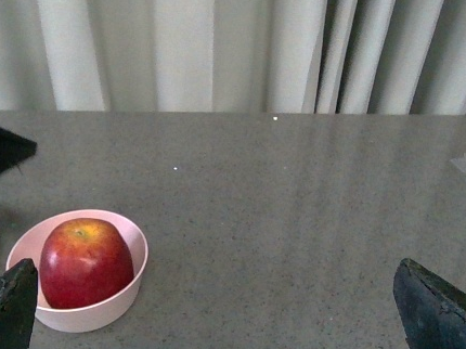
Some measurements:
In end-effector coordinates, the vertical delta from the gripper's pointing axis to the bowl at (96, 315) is 206 mm down.
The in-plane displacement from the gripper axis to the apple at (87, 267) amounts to 81 mm left and 163 mm down.
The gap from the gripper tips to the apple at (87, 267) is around 256 mm.
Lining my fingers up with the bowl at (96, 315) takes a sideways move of 76 mm left.
